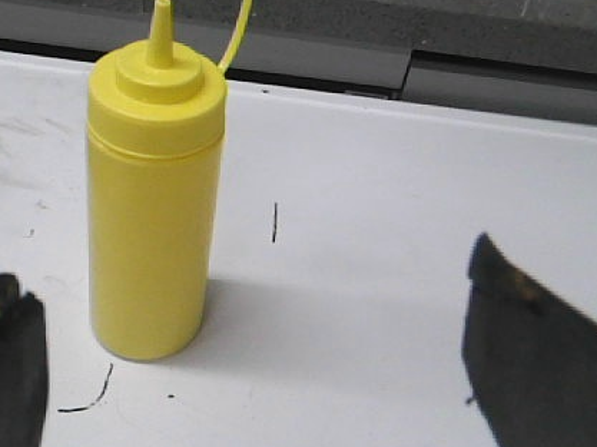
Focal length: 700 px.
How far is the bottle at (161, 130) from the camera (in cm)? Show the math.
True size ≈ 5.8 cm
Edges: (88, 117), (220, 141)
Size in the image = √((220 - 88)² + (141 - 117)²) = 134 px
Distance from the camera = focal length × true size / size in the image = 700 × 5.8 / 134 = 30.3 cm
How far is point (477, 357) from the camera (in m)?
0.110
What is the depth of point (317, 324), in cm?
41.2
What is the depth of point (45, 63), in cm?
59.4
